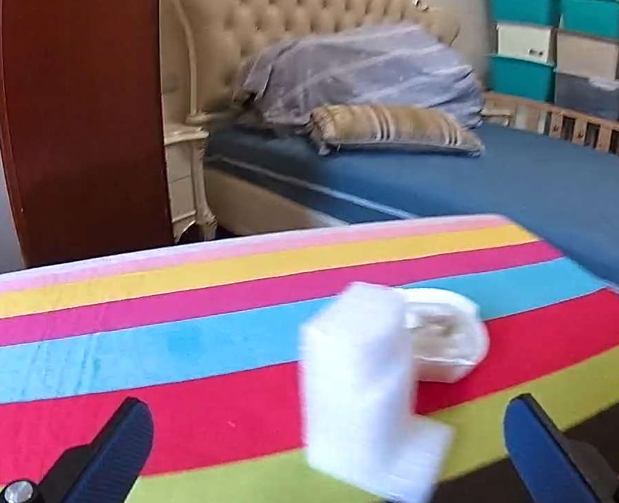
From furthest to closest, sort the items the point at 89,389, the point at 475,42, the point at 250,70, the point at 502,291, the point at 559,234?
1. the point at 475,42
2. the point at 250,70
3. the point at 559,234
4. the point at 502,291
5. the point at 89,389

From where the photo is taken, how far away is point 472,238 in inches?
17.19

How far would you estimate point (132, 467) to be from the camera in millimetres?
90

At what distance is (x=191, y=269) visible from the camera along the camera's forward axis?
14.68 inches

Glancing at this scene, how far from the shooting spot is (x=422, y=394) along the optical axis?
0.773ft

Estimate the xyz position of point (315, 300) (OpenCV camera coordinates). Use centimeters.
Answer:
(0.4, 3.8, 32.9)

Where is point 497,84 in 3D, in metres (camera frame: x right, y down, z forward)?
(1.555, -1.434, 3.182)

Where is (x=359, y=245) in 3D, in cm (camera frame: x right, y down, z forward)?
(4.8, -0.6, 41.6)

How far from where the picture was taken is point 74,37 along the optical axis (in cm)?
51.4

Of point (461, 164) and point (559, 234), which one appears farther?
point (461, 164)

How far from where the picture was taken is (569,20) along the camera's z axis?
248.9 centimetres

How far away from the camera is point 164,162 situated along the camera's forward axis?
2.271 feet

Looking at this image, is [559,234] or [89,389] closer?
[89,389]

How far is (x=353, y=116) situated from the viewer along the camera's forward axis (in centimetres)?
135.3

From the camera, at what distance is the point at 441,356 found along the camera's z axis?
9.04 inches

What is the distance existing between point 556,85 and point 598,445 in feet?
11.245

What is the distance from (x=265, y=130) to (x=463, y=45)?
2230 mm

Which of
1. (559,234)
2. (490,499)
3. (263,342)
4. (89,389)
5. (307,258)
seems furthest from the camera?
(559,234)

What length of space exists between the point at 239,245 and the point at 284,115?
1285mm

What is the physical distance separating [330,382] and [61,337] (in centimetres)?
23.0

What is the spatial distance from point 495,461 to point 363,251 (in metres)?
0.247

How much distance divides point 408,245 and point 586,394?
0.756ft
